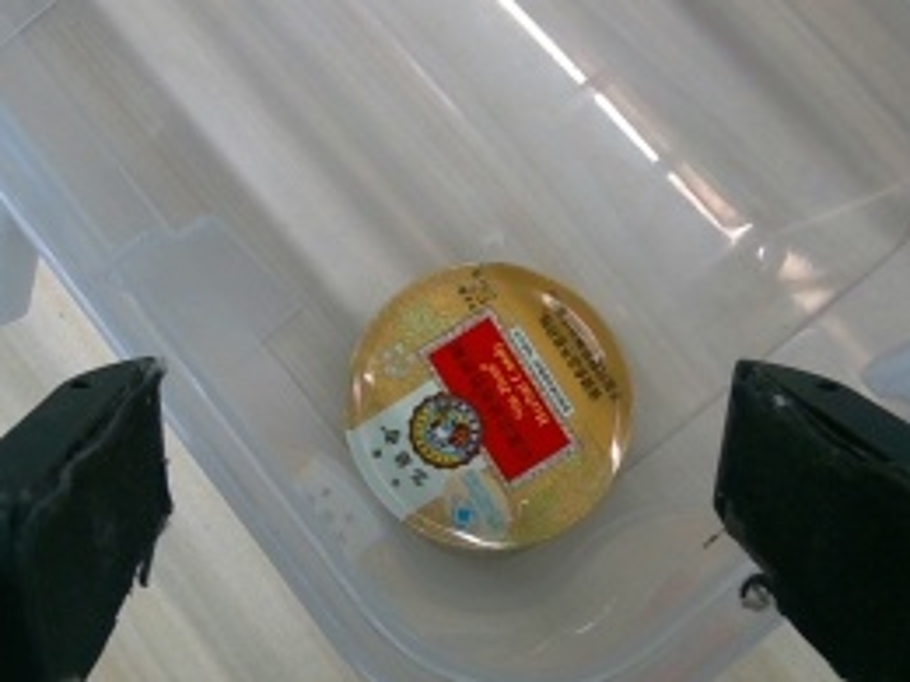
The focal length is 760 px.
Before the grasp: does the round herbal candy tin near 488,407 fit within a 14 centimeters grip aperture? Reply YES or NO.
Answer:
YES
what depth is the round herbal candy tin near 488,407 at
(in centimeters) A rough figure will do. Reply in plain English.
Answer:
Looking through the camera, the round herbal candy tin near 488,407 is about 18 centimeters away.
